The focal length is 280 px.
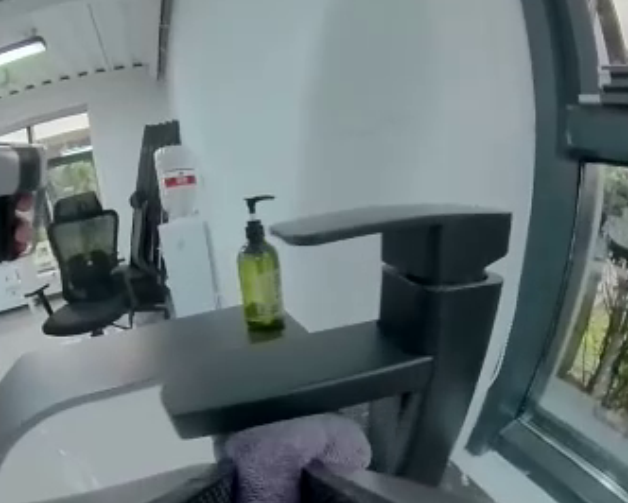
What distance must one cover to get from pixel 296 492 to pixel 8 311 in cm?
499.1

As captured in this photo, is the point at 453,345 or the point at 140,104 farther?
the point at 140,104

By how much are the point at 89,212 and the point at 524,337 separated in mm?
2276

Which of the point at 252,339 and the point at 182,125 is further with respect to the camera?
the point at 182,125

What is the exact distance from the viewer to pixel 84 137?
10.476ft

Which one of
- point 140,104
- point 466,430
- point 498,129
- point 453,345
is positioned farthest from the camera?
point 140,104

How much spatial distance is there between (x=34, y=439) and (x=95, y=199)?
1.984 meters

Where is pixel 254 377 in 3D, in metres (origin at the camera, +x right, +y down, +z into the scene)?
(-0.022, 0.047, 0.099)

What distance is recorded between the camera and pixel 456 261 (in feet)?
0.365

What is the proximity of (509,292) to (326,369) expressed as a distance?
1.428ft

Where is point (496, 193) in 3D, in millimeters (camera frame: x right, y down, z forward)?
(252, -89, 383)

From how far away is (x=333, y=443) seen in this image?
9.8 centimetres

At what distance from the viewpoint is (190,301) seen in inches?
69.53

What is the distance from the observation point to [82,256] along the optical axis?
5.288ft

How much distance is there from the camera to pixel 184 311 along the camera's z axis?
175.7cm

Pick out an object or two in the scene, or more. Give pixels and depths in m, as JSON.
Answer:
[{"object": "faucet", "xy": [322, 367], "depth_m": 0.106}]

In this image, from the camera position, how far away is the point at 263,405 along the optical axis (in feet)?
0.325

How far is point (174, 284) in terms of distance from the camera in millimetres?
1720
